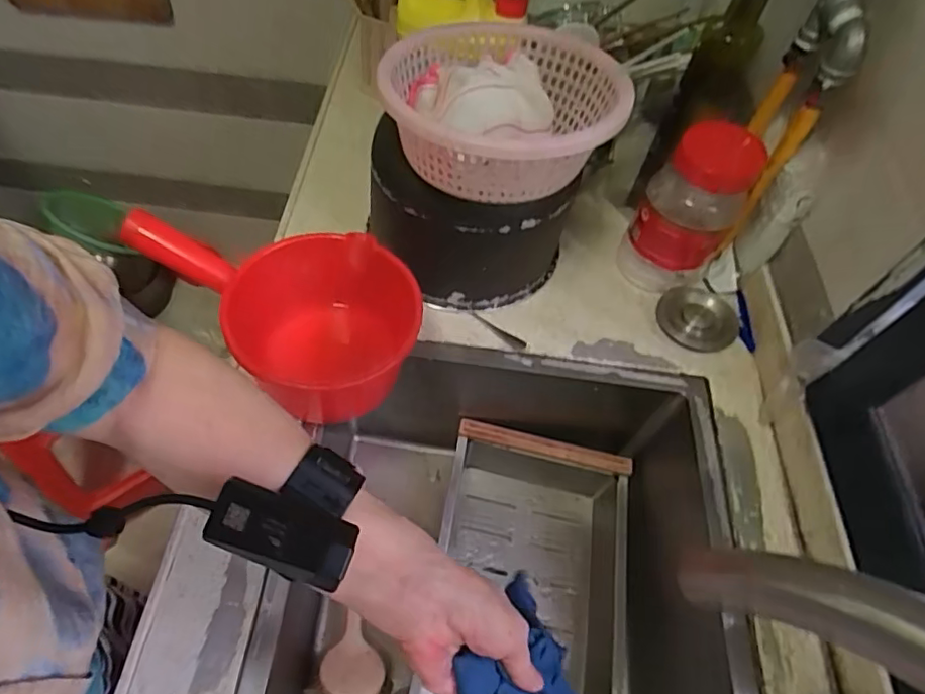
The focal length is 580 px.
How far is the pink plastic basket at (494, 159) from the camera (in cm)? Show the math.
Edges: (379, 97), (634, 97)
Physical size ≈ 21.8 cm
Apparent size = 634 − 379 = 255 px
Depth = focal length × physical size / apparent size = 580 × 21.8 / 255 = 49.6 cm
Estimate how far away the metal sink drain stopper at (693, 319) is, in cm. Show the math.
Edges: (656, 319), (740, 319)
Physical size ≈ 9.1 cm
Apparent size = 740 − 656 = 84 px
Depth = focal length × physical size / apparent size = 580 × 9.1 / 84 = 62.8 cm
